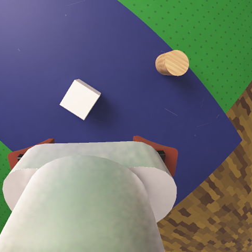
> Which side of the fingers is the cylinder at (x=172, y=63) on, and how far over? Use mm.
105 mm right
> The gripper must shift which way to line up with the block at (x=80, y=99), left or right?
left
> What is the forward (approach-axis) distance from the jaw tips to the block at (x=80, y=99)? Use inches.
4.6 in
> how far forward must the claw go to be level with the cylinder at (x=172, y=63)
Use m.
0.104 m
